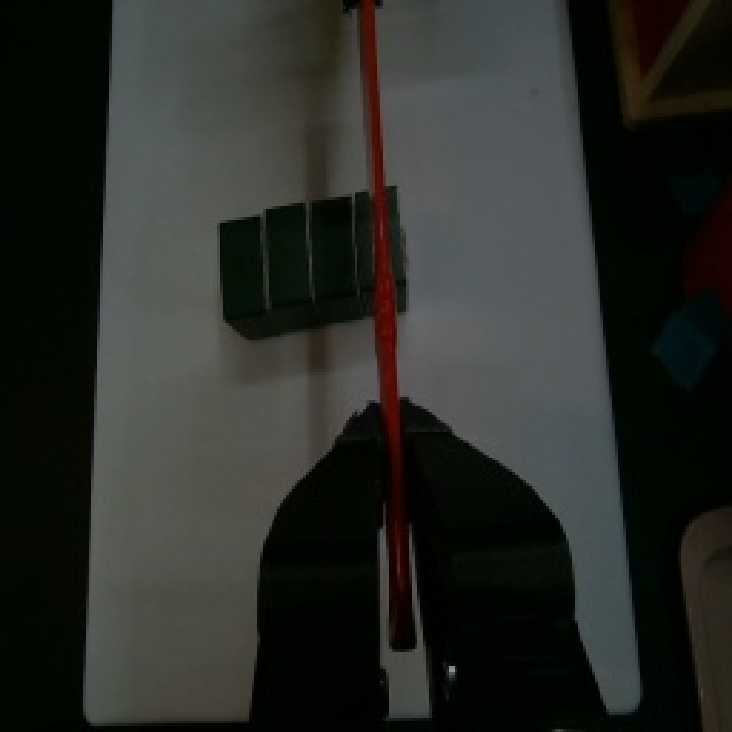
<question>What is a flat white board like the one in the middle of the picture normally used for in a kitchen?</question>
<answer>It is normally used as a surface for cutting food on.</answer>
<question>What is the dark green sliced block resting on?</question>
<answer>A white board</answer>
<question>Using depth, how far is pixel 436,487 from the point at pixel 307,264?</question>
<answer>12.8 cm</answer>
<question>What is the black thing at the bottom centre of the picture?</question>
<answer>It is the gripper, with two black jaws.</answer>
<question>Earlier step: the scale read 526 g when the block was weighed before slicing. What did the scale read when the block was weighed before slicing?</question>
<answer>The scale read 526 g.</answer>
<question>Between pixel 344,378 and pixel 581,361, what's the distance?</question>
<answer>12.1 cm</answer>
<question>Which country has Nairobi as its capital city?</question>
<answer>Kenya</answer>
